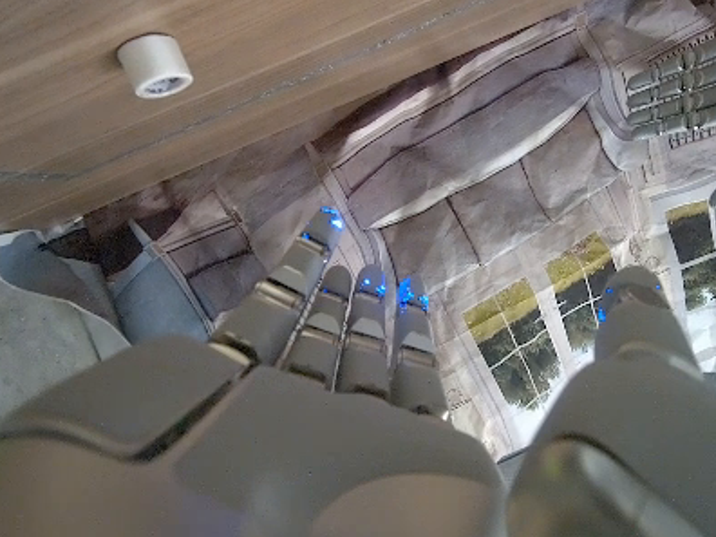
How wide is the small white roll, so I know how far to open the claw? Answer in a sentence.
The small white roll measures 4.0 centimetres across.
